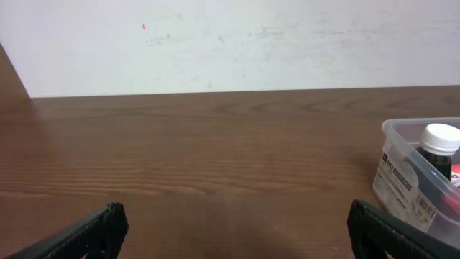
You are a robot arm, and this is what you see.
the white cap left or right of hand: right
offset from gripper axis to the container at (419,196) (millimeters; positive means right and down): (+188, +89)
